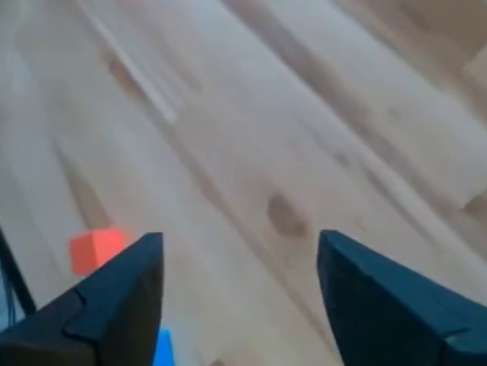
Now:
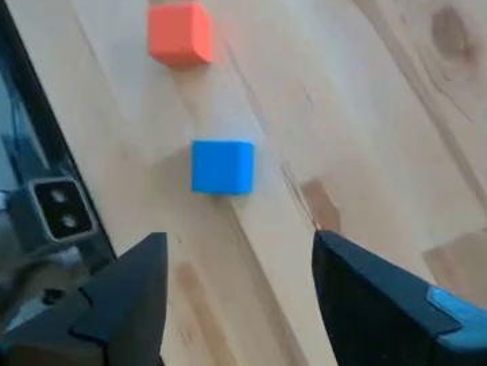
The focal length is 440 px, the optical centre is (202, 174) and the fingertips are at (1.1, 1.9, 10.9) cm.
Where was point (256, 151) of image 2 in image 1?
[171, 339]
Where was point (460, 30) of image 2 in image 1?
[290, 215]
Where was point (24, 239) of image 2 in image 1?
out of view
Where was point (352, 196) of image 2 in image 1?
out of view
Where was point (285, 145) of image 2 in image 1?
[191, 331]
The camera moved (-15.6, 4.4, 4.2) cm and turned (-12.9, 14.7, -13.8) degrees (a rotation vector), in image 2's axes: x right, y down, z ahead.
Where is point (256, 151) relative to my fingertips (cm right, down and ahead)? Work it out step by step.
Match in image 1: (171, 339)
Lens distortion: small
Corrected for the turn = (171, 339) rotated by (12.9, -14.7, 13.8) degrees = (31, 214)
Disparity in x = 31 - 256 = -225 px
Pixels from centre = 31 - 202 = -171 px
Depth = (focal length · move right - pixels from centre · move ahead) / disparity = (440 · (-15.6) - (-171) · 4.2) / (-225) = (-6864 - (-718.2)) / (-225) = -6145.8 / (-225) = 27.3 cm
Right of the camera = (x - centre x) · depth / focal length = (256 - 202) · 27.3 / 440 = 3.4 cm
Down from the camera = (y - centre y) · depth / focal length = (151 - 174) · 27.3 / 440 = -1.4 cm
Offset = (right, down, depth) - fingertips = (3.4, -1.4, 27.3) - (1.1, 1.9, 10.9) = (2.3, -3.3, 16.4) cm
Between the fingers? no
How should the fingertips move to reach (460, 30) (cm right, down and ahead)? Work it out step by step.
Match in image 1: (290, 215)
Lens distortion: small
Corrected for the turn = (290, 215) rotated by (12.9, -14.7, 13.8) degrees = (176, 122)
Disparity in x = 176 - 460 = -284 px
Pixels from centre = 176 - 202 = -26 px
Depth = (focal length · move right - pixels from centre · move ahead) / disparity = (440 · (-15.6) - (-26) · 4.2) / (-284) = (-6864 - (-109.2)) / (-284) = -6754.8 / (-284) = 23.8 cm
Right of the camera ≈ 14.1 cm
Down from the camera ≈ -7.9 cm
Offset = (right, down, depth) - fingertips = (14.1, -7.9, 23.8) - (1.1, 1.9, 10.9) = (13.0, -9.8, 12.9) cm
Between the fingers? no
